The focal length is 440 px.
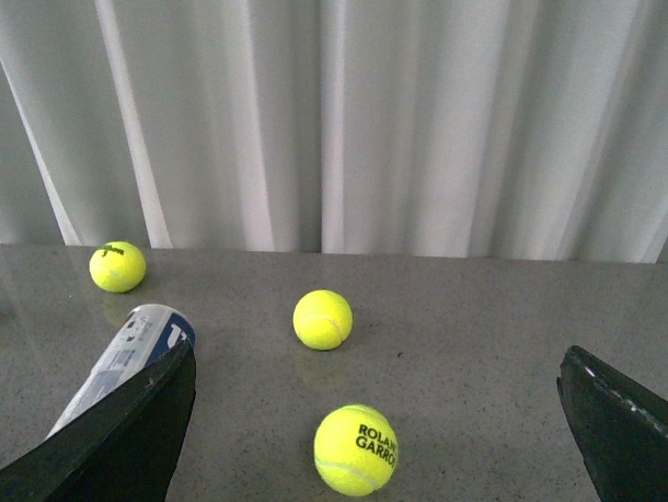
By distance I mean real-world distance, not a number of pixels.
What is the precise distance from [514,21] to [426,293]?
0.360 meters

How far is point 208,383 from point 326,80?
0.395m

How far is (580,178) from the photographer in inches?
24.19

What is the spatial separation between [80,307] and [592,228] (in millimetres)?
772

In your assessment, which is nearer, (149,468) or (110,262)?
(149,468)

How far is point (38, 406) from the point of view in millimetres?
430

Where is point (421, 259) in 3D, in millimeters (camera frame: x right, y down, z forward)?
(138, 13, 691)

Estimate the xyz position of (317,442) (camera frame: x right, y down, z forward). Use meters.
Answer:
(-0.014, 0.153, 0.345)

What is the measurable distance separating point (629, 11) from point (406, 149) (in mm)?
300

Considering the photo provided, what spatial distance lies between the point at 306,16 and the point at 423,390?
1.529 feet

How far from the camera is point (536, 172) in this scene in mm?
640

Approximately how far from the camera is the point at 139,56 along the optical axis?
552 millimetres

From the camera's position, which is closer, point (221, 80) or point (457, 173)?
point (221, 80)

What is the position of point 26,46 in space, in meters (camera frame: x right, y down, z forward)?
(-0.392, -0.261, 0.555)

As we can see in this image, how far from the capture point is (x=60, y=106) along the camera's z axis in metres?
0.607

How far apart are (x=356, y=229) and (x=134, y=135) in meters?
0.344

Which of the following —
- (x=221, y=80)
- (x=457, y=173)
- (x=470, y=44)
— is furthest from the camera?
(x=457, y=173)

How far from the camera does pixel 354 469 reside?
0.321 m

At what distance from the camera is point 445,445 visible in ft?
1.289

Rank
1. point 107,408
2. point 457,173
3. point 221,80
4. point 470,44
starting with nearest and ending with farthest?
point 107,408
point 470,44
point 221,80
point 457,173

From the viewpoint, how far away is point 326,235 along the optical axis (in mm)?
690

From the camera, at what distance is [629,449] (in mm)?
78

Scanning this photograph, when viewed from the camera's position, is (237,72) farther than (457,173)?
No
